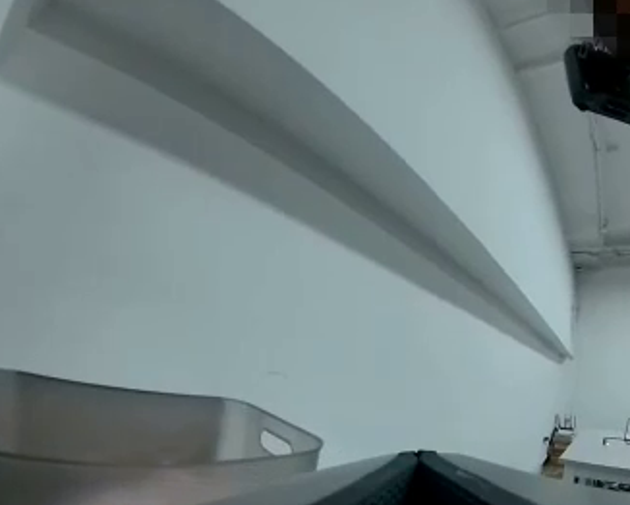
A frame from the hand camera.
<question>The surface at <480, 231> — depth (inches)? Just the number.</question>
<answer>30.3</answer>
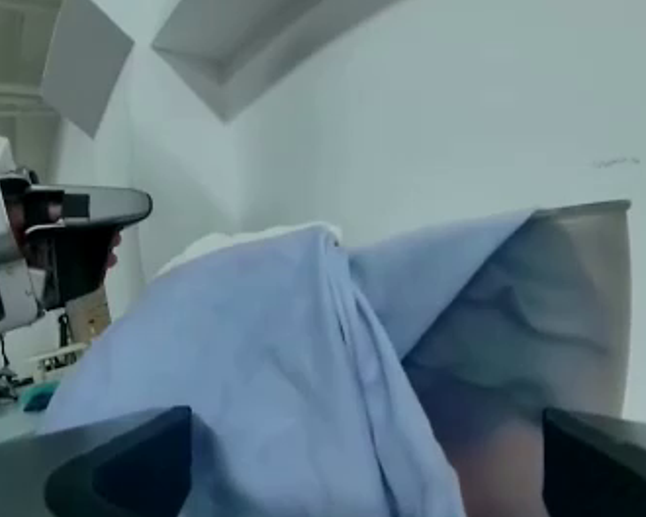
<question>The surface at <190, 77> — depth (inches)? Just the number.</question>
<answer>21.2</answer>
